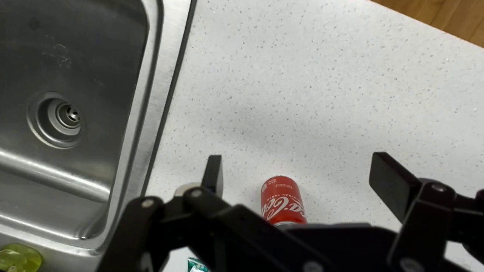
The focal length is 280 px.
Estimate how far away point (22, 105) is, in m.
0.522
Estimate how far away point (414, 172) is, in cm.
38.9
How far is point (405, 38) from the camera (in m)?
0.329
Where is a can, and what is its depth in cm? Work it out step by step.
Pixel: (281, 200)
Edges: (260, 201), (301, 199)
Apparent size = √((301 − 260)² + (201 − 199)²) = 41 px
True size ≈ 5.4 cm
Distance from the camera = focal length × true size ÷ apparent size = 280 × 5.4 ÷ 41 = 36.9 cm
